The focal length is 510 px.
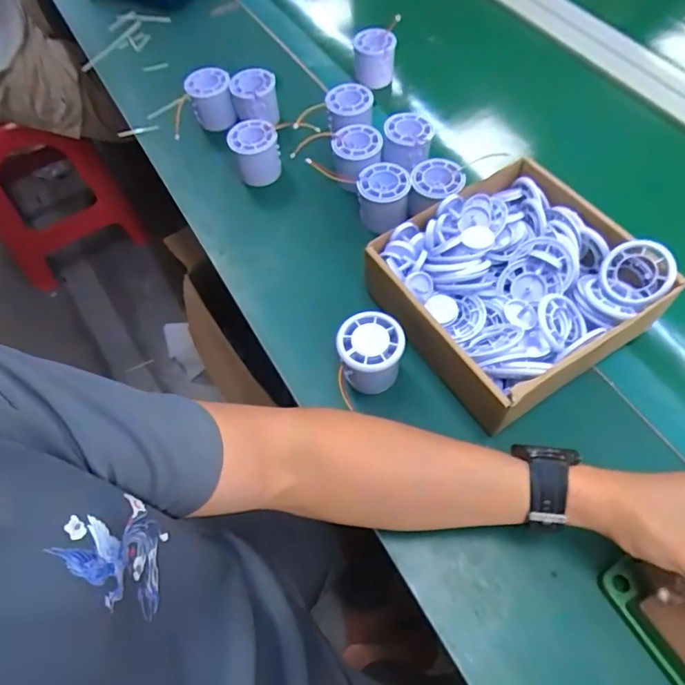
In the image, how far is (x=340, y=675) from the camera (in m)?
0.555

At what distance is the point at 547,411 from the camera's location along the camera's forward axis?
454 mm

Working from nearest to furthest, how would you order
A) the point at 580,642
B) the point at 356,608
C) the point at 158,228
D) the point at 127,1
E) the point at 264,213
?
1. the point at 580,642
2. the point at 264,213
3. the point at 127,1
4. the point at 356,608
5. the point at 158,228

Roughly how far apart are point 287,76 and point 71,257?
945mm

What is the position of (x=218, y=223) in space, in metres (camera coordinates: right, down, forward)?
(-0.139, -0.134, 0.576)

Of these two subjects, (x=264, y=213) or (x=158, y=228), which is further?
(x=158, y=228)

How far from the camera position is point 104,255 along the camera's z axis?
1385mm

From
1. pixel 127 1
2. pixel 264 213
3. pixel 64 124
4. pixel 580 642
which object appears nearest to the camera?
pixel 580 642

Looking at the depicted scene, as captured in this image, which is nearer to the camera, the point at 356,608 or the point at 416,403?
the point at 416,403

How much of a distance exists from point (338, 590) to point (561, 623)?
62.2 cm

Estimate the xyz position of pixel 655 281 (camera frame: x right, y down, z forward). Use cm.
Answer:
(26.7, -5.2, 43.7)

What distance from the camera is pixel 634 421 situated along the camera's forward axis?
0.441m

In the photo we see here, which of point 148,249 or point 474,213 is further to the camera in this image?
point 148,249

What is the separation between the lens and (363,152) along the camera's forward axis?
1.819ft

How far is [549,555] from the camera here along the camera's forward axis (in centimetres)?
39.8

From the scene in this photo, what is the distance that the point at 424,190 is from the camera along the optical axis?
51.9cm

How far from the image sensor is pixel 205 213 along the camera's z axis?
0.591 m

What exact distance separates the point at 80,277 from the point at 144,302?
0.188 m

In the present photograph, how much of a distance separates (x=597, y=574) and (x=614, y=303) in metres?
0.223

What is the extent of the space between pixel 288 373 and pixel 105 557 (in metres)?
0.292

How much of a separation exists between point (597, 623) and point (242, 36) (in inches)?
34.07

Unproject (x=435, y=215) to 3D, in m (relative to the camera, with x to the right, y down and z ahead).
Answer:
(0.088, -0.120, 0.484)

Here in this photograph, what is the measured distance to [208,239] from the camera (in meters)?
0.562
